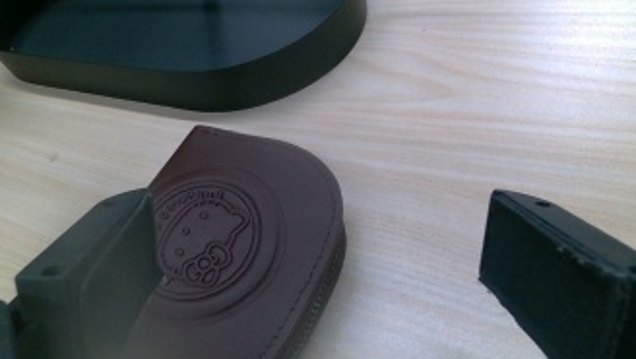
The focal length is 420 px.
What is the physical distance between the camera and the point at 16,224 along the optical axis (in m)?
0.208

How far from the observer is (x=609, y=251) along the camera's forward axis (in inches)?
2.88

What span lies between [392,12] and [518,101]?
3.78 inches

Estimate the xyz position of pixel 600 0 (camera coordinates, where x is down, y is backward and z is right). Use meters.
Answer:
(-0.091, -0.229, 0.143)

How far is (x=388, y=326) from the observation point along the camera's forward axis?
152 millimetres

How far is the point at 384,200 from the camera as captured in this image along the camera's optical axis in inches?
7.16

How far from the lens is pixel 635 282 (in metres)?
0.066

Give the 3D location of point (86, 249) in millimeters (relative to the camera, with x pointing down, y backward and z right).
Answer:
(12, -68, -39)

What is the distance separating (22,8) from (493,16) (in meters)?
0.358

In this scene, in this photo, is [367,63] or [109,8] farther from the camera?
[109,8]

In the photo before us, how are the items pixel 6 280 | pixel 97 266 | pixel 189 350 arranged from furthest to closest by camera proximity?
pixel 6 280
pixel 189 350
pixel 97 266

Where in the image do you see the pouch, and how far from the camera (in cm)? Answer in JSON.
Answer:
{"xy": [249, 243], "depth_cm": 14.9}

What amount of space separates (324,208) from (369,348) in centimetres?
5.1

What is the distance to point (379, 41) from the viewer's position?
242 millimetres

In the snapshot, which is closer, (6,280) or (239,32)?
(6,280)

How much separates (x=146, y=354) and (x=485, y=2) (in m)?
0.243

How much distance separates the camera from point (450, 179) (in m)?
0.183

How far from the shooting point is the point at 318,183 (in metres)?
0.159
